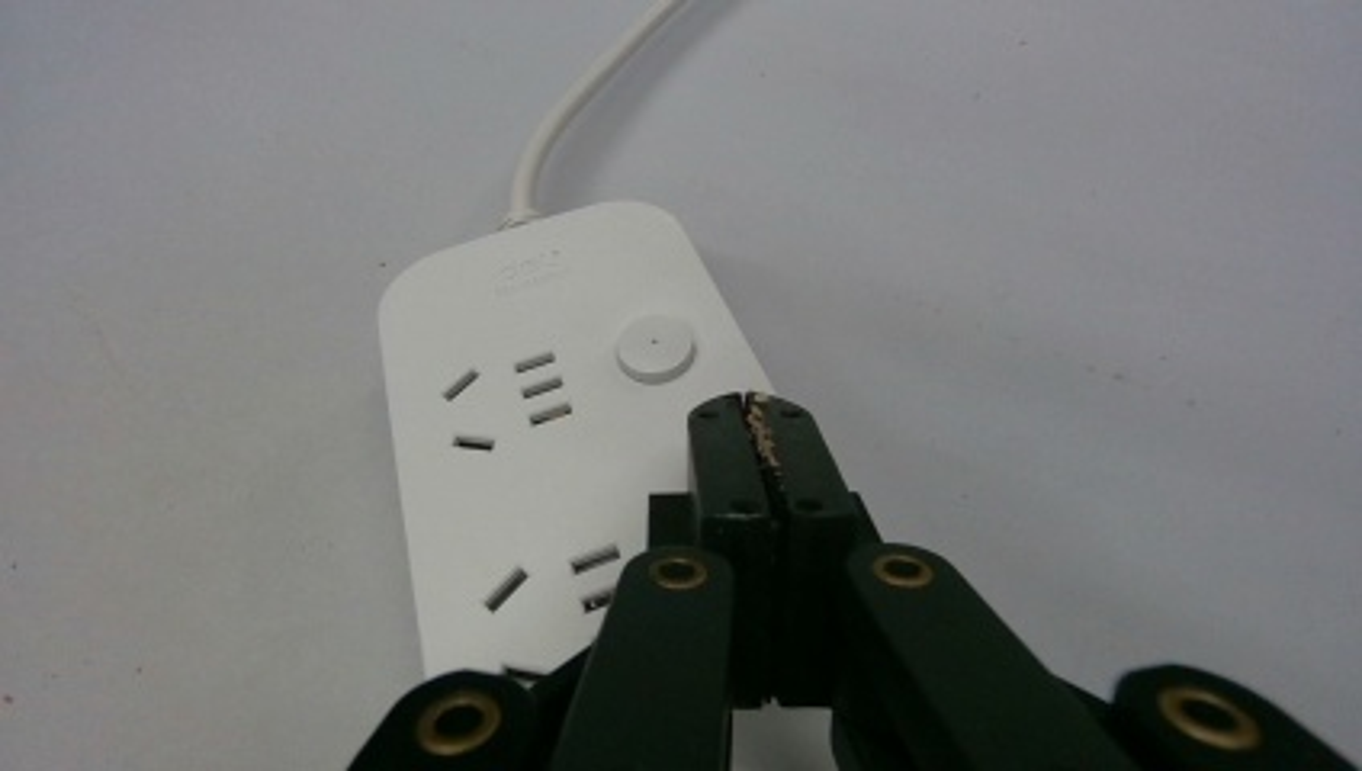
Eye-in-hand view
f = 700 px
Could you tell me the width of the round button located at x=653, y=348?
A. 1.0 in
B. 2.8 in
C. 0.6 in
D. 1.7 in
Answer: C
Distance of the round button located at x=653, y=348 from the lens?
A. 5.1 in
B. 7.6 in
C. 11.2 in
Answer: A
